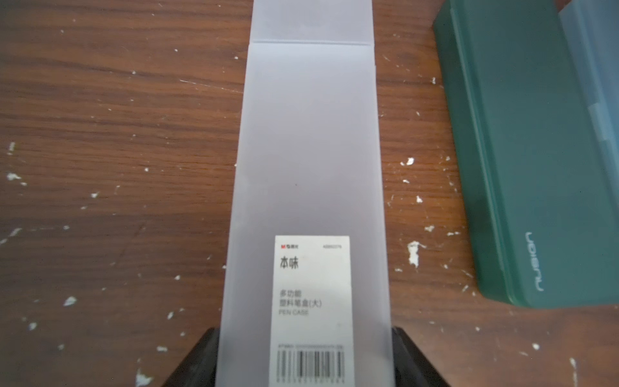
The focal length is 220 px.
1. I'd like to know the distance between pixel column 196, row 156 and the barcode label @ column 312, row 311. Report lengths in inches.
4.2 inches.
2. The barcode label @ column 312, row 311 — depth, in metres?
0.084 metres.
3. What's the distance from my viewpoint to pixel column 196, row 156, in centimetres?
13.2 centimetres.
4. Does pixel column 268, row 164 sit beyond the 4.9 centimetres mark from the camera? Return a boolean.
True
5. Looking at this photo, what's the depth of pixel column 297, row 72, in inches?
4.8 inches.
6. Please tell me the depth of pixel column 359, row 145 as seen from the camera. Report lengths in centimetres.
11.2 centimetres.
